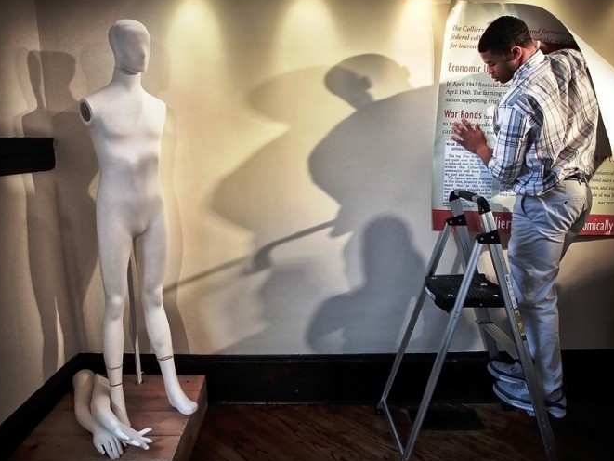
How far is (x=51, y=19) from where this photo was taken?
205 cm

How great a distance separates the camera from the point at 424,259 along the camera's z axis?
2311 millimetres

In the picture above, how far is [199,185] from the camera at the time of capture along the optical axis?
219 cm

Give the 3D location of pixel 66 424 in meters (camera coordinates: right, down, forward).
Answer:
(-0.96, 0.78, 1.93)

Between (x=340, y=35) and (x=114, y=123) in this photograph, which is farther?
(x=340, y=35)

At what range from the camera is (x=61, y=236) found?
2.23 m

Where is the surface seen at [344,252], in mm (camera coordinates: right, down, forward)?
(177, 104, 2289)

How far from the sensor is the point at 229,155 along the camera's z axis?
2.18 meters

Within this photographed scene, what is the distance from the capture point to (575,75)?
6.51ft

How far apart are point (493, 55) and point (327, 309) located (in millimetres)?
1322

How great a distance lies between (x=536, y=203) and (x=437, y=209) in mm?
428

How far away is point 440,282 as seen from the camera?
202cm

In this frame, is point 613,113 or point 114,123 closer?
point 114,123

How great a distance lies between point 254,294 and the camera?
90.6 inches

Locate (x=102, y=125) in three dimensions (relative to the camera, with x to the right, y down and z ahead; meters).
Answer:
(-0.71, -0.36, 1.68)

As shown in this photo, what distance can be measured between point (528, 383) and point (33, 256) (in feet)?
6.72

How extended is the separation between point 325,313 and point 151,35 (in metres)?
1.48

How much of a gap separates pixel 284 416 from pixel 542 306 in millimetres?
1275

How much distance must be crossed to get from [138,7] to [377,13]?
1023 mm

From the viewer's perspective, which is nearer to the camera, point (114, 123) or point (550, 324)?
point (114, 123)

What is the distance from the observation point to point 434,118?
7.19 feet
